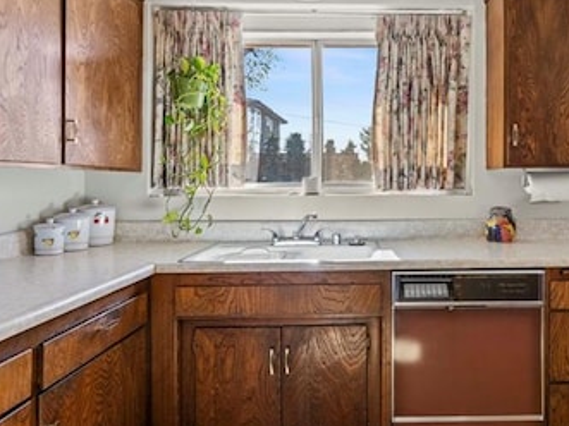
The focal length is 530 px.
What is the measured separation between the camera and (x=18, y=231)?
98.0 inches

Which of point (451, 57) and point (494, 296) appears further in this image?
point (451, 57)

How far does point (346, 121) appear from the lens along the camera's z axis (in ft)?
9.55

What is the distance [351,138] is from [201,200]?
861 mm

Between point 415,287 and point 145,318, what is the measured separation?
1068 mm

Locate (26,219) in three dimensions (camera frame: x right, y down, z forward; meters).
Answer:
(-1.08, 0.02, 2.55)

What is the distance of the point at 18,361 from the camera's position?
149cm

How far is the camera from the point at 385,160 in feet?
9.25

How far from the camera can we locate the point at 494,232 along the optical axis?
253cm

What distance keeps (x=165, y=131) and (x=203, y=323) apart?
116 cm

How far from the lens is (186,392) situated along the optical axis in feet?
7.51

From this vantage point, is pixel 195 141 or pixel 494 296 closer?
pixel 494 296

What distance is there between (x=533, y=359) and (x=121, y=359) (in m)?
1.58

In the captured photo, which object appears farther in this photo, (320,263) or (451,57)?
(451,57)

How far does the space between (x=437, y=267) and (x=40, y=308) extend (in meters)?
1.36

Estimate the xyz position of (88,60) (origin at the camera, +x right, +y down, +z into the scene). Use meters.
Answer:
(-0.78, -0.63, 2.35)

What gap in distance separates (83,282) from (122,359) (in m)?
0.35

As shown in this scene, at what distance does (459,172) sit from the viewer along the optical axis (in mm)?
2755

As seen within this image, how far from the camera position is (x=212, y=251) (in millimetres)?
2590

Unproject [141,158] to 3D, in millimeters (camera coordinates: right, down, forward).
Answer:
(-713, -288, 2935)

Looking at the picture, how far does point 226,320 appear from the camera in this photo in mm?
2246
